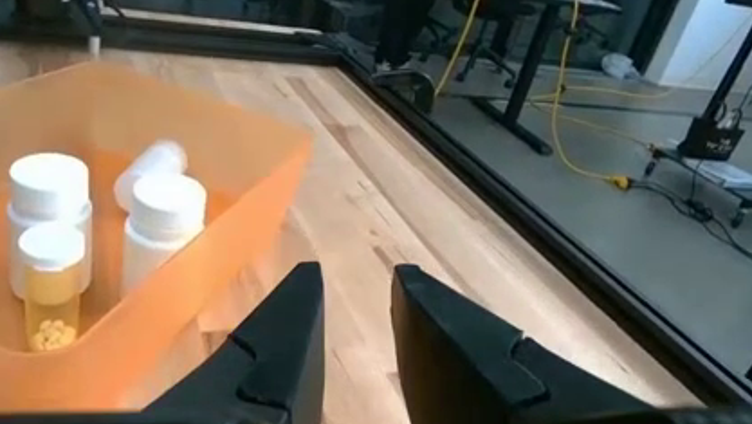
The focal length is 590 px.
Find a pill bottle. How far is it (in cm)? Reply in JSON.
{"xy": [53, 246], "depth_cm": 24.2}
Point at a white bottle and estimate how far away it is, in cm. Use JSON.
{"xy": [168, 210], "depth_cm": 27.0}
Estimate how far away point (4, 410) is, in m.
0.21
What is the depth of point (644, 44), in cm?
433.3
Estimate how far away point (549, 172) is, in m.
2.93
